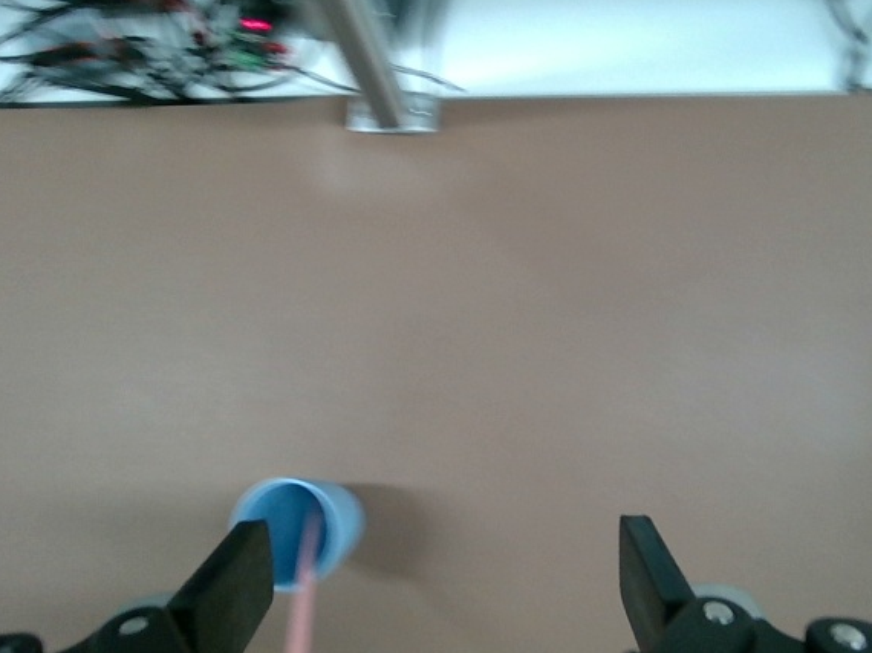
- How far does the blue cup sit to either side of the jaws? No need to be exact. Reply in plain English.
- Approximately 151 millimetres left.
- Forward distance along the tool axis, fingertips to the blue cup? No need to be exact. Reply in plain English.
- I'd say 306 millimetres.
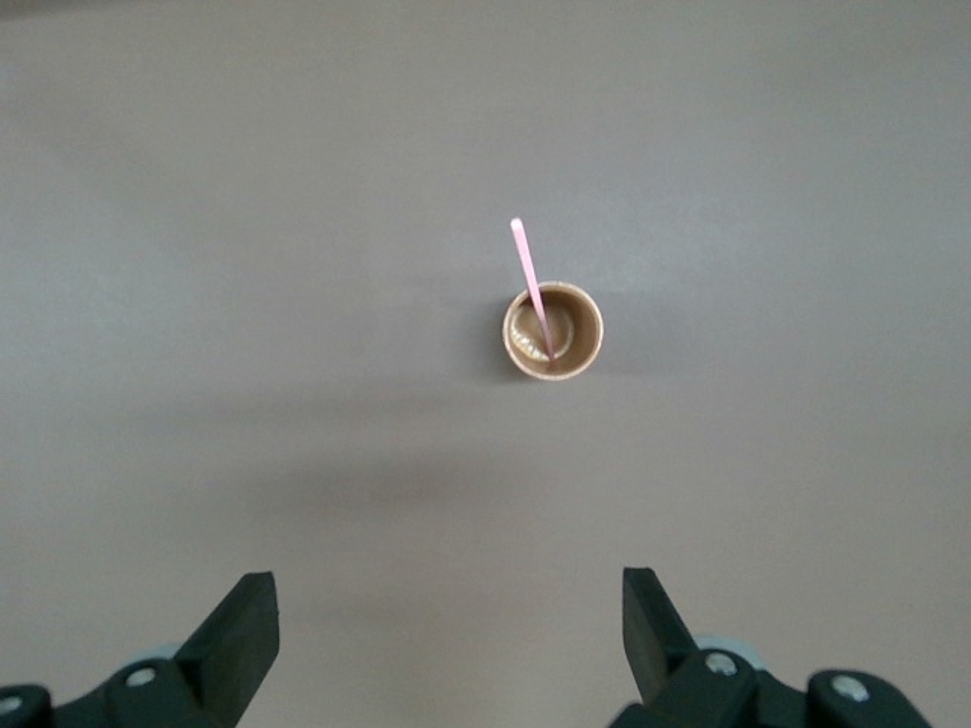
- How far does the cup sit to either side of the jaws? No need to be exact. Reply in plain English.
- Approximately 94 millimetres right.
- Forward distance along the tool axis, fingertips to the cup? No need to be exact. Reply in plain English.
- I'd say 434 millimetres.
